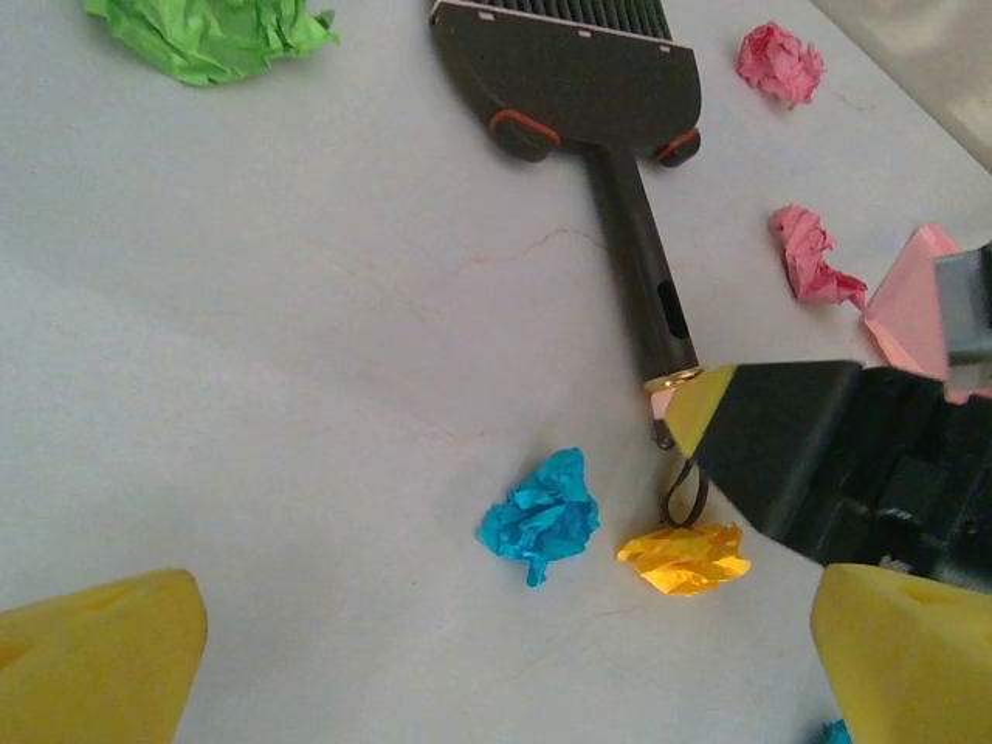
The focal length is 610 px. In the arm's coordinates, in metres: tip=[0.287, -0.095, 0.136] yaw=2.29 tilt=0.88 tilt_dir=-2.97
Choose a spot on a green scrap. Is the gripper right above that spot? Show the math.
Green scrap: pixel (205, 42)
Where the gripper would land: (308, 569)
Error right in the image ≈ -0.049 m
Error up in the image ≈ 0.168 m
Image right, in the arm's axes = (cos(yaw), sin(yaw)) = (cos(2.29), sin(2.29)) = (-0.659, 0.752)
Image up, in the arm's axes = (-sin(yaw), cos(yaw)) = (-0.752, -0.659)
Move = error right × image right + error up × image up = -0.049 × (-0.659, 0.752) + 0.168 × (-0.752, -0.659) = (-0.094, -0.148) m
Target = tip + move = (0.287, -0.095) + (-0.094, -0.148) = (0.193, -0.243) m
Distance to move = √((-0.094)² + (-0.148)²) = 0.175 m
Lined up (within 0.02 m)? 0.175 ≥ 0.02, so no
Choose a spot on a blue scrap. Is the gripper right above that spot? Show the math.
Blue scrap: pixel (546, 523)
Where the gripper would land: (308, 569)
Error right in the image ≈ 0.081 m
Error up in the image ≈ 0.014 m
Image right, in the arm's axes = (cos(yaw), sin(yaw)) = (cos(2.29), sin(2.29)) = (-0.659, 0.752)
Image up, in the arm's axes = (-sin(yaw), cos(yaw)) = (-0.752, -0.659)
Move = error right × image right + error up × image up = 0.081 × (-0.659, 0.752) + 0.014 × (-0.752, -0.659) = (-0.064, 0.052) m
Target = tip + move = (0.287, -0.095) + (-0.064, 0.052) = (0.223, -0.043) m
Distance to move = √((-0.064)² + 0.052²) = 0.082 m
Lined up (within 0.02 m)? 0.082 ≥ 0.02, so no
